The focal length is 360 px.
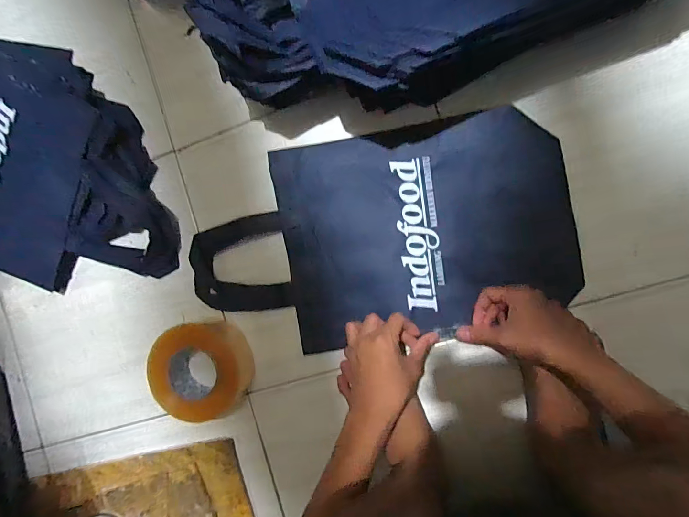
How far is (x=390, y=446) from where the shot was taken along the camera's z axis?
46.7cm

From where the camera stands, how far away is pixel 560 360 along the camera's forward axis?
1.245 ft

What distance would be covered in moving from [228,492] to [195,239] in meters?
0.40

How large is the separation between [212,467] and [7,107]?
26.62 inches

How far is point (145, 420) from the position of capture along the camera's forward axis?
0.63 meters

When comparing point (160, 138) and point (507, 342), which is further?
point (160, 138)

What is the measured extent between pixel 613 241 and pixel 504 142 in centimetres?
19.4

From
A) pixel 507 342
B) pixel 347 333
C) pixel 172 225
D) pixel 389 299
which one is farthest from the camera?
pixel 172 225

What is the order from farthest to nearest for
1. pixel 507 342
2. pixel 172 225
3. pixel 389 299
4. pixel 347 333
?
pixel 172 225
pixel 389 299
pixel 347 333
pixel 507 342

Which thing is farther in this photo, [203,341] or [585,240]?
[203,341]

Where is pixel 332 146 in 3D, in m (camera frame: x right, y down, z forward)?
(-0.017, -0.163, 0.528)

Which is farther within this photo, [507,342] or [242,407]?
[242,407]

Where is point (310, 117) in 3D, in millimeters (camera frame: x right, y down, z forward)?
(-52, -216, 554)

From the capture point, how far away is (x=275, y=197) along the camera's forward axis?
53.8 centimetres

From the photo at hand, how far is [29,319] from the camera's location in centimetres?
64.0

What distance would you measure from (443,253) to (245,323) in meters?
0.32

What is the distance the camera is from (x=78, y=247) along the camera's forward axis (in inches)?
23.41

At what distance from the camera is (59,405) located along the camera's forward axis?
0.64 metres

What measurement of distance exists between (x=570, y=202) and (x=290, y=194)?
386 mm

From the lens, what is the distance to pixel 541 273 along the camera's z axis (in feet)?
1.63

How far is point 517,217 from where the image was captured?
503 mm

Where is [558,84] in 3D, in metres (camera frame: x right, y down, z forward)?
(0.276, -0.224, 0.468)

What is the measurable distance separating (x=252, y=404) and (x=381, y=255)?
308mm
